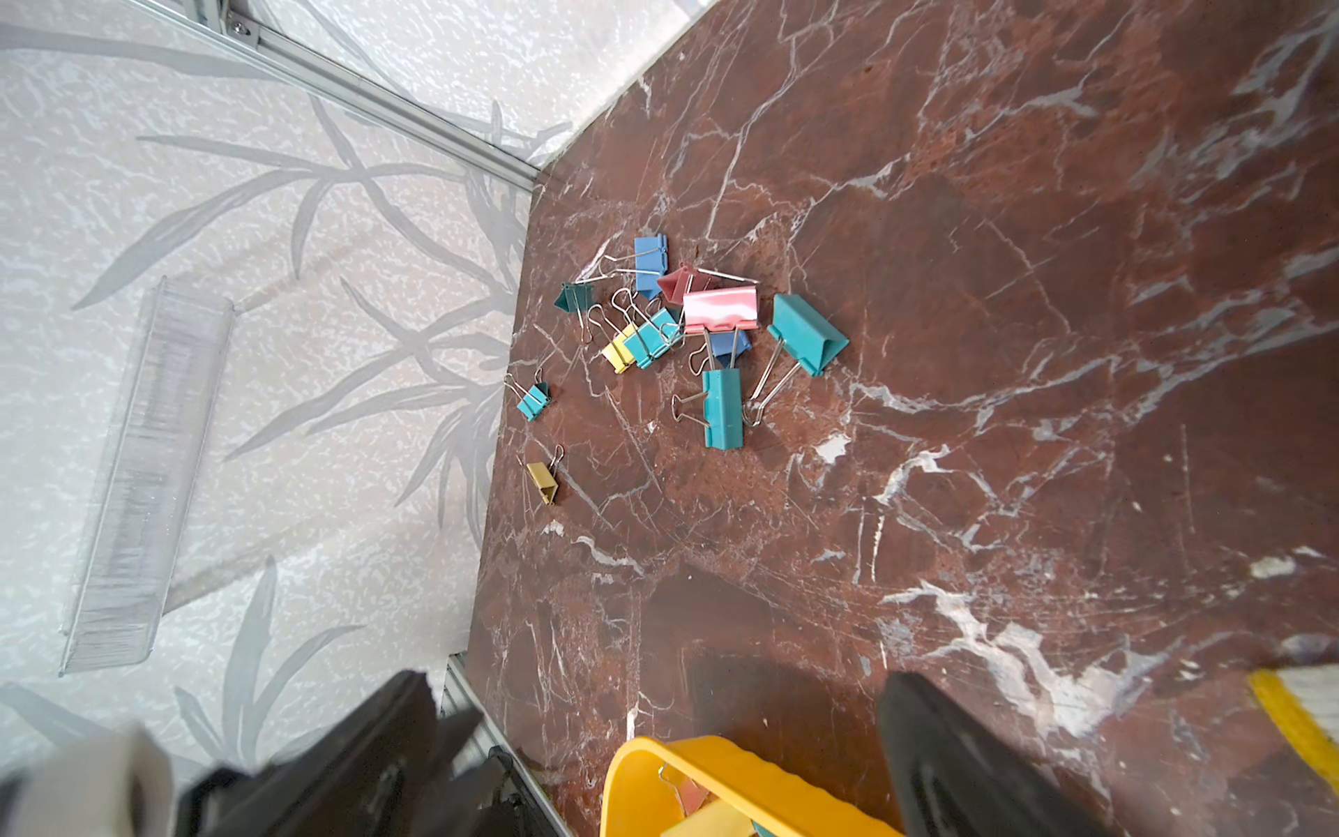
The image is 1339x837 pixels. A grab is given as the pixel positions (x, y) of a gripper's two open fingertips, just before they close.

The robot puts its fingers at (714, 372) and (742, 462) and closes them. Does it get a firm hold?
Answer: No

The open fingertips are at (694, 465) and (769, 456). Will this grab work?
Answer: No

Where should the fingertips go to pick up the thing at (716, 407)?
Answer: [[699, 411], [761, 415]]

